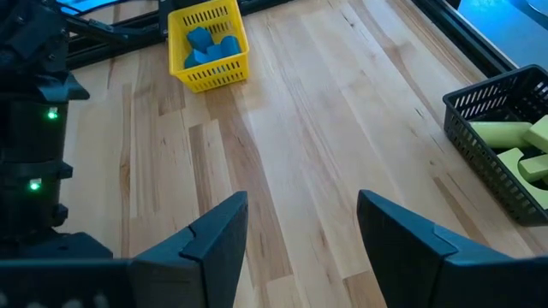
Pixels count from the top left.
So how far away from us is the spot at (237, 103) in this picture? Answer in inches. 16.2
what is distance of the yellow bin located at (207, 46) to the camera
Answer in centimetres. 46.1
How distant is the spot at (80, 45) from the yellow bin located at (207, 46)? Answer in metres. 0.264
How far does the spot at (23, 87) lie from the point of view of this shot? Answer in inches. 8.3
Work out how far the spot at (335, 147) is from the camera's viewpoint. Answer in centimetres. 35.0
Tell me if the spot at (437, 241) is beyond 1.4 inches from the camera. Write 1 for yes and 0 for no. 1
